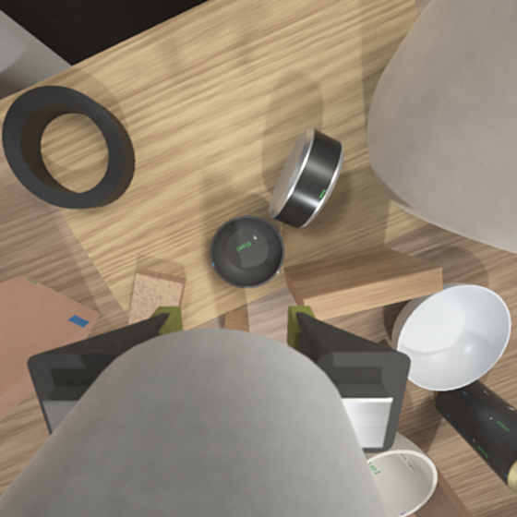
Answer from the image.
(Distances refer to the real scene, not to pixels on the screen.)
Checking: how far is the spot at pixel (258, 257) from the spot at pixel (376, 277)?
12.6 centimeters
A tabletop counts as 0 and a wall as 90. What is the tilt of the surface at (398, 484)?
69°
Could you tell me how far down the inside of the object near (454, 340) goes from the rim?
3.6 centimeters
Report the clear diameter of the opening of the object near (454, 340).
13.7 centimeters
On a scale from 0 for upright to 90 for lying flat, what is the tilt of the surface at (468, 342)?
47°
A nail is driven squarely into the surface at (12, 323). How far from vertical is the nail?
90°
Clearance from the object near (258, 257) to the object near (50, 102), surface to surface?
10.2 centimeters
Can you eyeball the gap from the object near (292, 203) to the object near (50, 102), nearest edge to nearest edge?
14.3 centimeters
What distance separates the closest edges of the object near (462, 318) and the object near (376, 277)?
4.8 centimeters
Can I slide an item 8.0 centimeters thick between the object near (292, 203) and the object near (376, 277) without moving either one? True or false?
false
